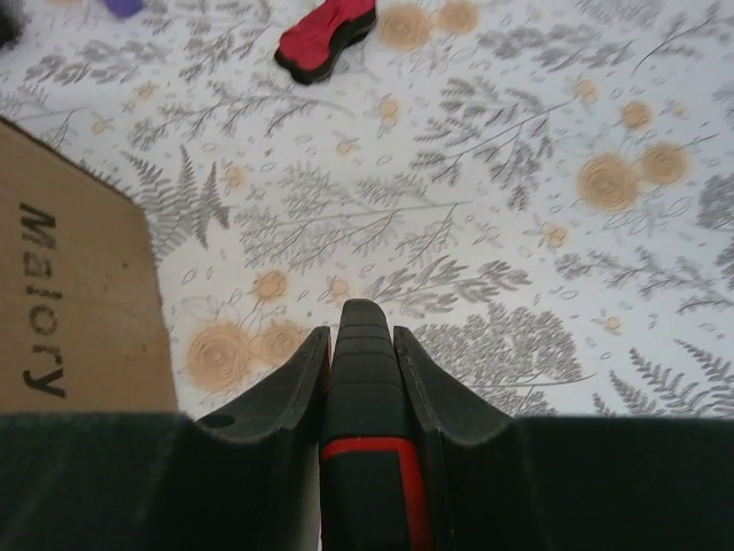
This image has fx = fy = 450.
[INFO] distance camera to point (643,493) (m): 0.030
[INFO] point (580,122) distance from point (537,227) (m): 0.083
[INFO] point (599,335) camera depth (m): 0.283
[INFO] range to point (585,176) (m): 0.301
